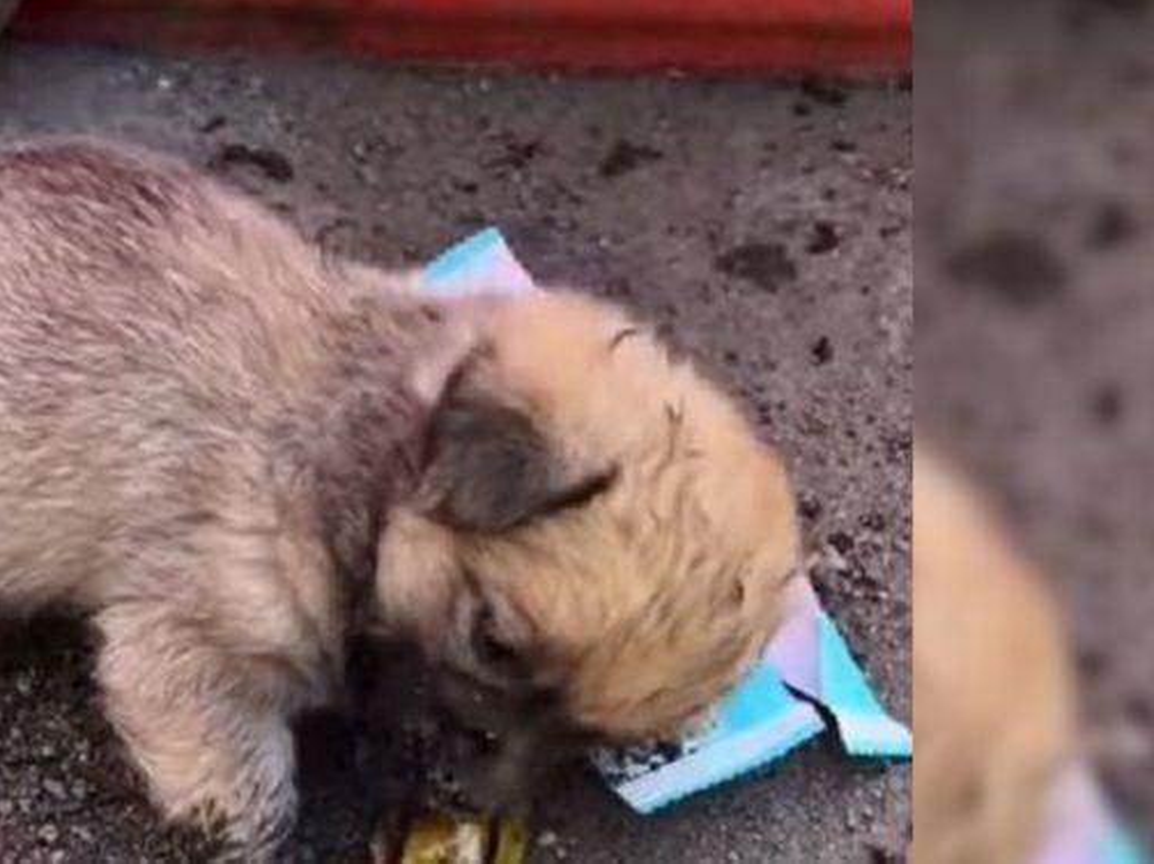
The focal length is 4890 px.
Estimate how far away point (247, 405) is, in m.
1.270
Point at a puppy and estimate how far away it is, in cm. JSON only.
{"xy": [293, 474], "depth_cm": 125.8}
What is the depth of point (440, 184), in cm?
130.7
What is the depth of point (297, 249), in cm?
130.3
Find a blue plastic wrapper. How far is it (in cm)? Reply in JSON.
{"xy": [768, 695], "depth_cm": 129.5}
